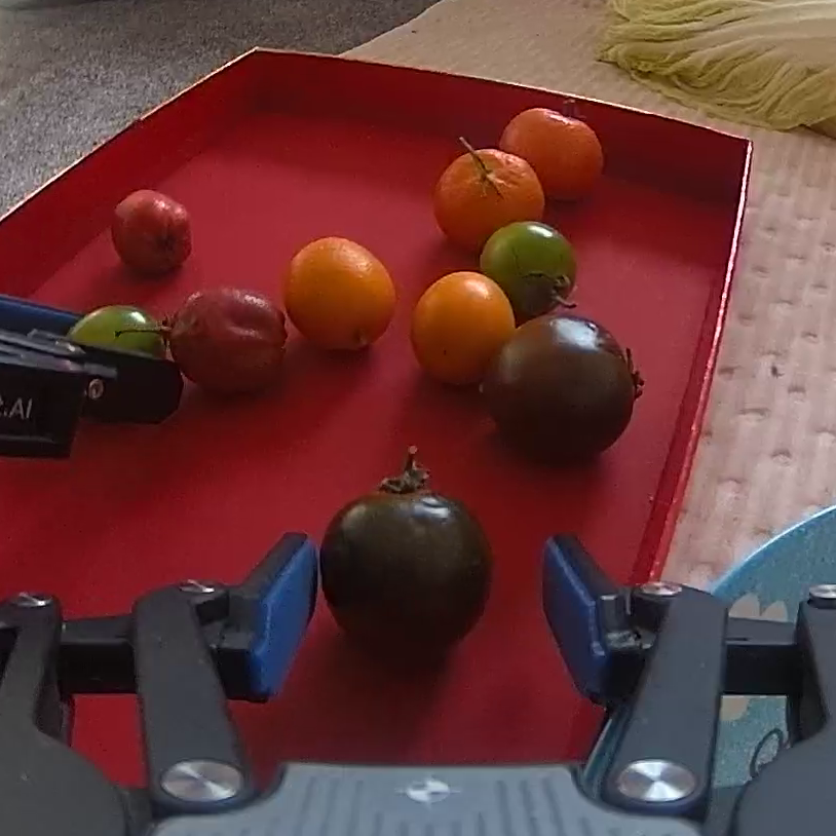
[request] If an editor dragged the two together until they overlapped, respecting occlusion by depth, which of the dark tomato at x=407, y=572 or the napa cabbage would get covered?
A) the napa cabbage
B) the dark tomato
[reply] A)
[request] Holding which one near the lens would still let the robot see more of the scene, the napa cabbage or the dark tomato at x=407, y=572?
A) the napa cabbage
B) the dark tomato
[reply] B)
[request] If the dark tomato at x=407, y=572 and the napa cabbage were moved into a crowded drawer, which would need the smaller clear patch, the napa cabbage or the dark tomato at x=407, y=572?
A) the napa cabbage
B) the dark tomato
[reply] B)
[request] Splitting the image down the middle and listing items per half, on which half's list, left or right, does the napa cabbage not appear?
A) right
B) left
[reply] B)
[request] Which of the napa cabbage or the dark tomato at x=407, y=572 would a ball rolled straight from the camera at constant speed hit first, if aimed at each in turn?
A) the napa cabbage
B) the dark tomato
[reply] B)
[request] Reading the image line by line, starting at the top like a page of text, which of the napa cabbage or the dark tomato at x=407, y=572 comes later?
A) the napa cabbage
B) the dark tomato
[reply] B)
